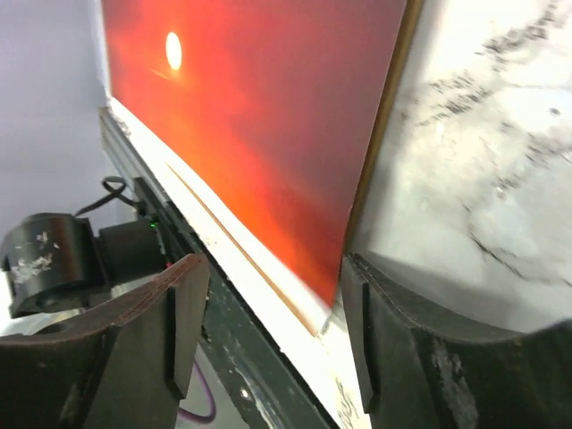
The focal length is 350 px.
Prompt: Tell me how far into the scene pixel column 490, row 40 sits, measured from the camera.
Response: Roughly 94 millimetres

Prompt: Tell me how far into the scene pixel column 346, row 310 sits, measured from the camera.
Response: Roughly 151 millimetres

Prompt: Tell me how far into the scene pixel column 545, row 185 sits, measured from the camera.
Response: Roughly 92 millimetres

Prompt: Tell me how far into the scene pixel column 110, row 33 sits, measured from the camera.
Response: Roughly 381 millimetres

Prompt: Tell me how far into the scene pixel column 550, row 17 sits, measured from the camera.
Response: Roughly 83 millimetres

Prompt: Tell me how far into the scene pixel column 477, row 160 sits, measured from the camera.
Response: Roughly 105 millimetres

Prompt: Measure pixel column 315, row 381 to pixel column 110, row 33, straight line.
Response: Roughly 405 millimetres

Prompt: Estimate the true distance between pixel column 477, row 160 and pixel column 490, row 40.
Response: Roughly 33 millimetres

